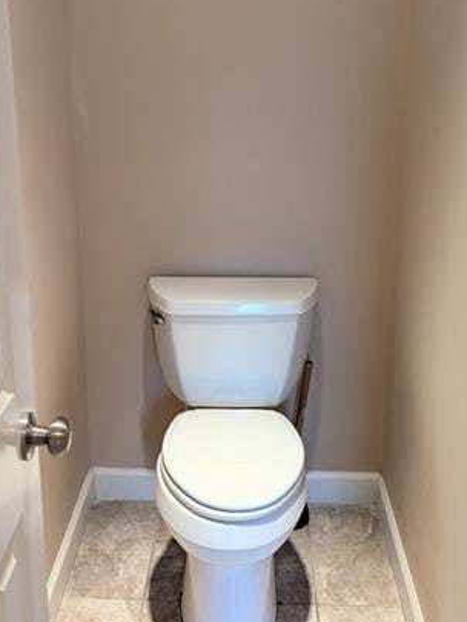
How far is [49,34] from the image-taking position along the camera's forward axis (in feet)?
6.27

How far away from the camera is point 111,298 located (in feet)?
7.66

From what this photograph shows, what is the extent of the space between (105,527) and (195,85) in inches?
50.7

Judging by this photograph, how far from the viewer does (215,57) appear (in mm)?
2096

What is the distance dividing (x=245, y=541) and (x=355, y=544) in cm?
70

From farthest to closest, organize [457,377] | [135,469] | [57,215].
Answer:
[135,469] > [57,215] > [457,377]

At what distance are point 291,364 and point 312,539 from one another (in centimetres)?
55

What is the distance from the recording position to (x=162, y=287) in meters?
2.17

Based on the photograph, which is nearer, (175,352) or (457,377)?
(457,377)

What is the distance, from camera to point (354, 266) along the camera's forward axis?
2.29m

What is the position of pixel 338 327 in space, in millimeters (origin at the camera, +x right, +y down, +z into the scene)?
(301, 47, 2353)

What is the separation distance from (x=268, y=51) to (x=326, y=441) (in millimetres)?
1153

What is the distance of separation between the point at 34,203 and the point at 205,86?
0.59 meters

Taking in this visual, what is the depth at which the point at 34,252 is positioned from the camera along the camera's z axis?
182 centimetres

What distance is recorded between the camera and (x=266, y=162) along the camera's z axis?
7.18 ft

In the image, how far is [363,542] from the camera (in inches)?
93.5

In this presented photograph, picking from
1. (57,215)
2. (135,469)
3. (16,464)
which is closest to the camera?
(16,464)

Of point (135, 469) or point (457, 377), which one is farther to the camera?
point (135, 469)

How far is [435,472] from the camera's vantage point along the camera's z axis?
5.94ft

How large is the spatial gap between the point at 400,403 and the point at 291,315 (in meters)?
0.39

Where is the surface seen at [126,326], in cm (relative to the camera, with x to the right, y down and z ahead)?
(-31, 4, 236)

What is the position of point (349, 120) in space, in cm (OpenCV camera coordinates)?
(31, -51, 215)

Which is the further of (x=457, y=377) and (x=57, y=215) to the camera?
(x=57, y=215)
